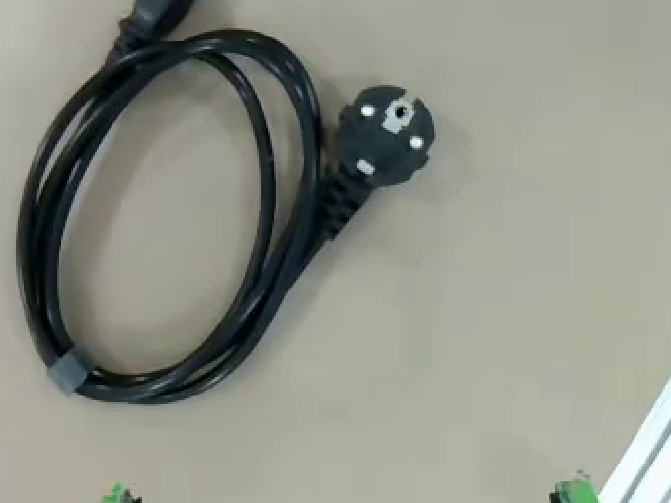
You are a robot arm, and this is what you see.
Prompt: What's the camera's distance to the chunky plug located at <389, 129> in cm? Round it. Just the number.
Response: 25

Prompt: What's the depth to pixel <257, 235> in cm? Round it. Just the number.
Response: 28

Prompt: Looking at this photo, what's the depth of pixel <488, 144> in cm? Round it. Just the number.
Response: 28

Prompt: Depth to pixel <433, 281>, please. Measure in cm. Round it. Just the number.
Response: 29

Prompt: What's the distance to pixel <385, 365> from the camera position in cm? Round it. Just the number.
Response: 29

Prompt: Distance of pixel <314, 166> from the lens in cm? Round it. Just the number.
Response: 27

